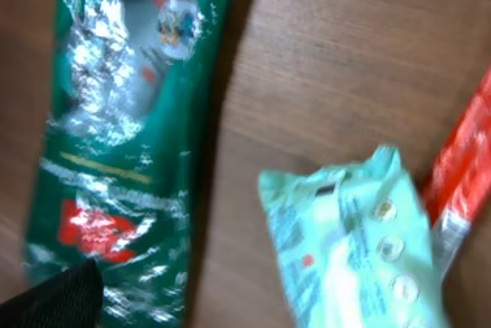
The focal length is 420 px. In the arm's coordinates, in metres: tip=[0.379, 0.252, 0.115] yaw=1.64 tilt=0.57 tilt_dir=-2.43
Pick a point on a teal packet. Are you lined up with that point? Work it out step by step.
Teal packet: at (344, 211)
Going straight down, the gripper lands at: (382, 217)
Gap right in the image ≈ -0.017 m
Gap up in the image ≈ 0.001 m
Image right, in the arm's axes = (cos(yaw), sin(yaw)) = (cos(1.64), sin(1.64)) = (-0.069, 0.998)
Image up, in the arm's axes = (-sin(yaw), cos(yaw)) = (-0.998, -0.069)
Move = gap right * image right + gap up * image up = -0.017 * (-0.069, 0.998) + 0.001 * (-0.998, -0.069) = (0.000, -0.017) m
Target = tip + move = (0.379, 0.252) + (0.000, -0.017) = (0.379, 0.235) m
Distance to move = sqrt(0.000^2 + (-0.017)^2) = 0.017 m
Lined up (within 0.02 m)? 0.017 < 0.02, so yes
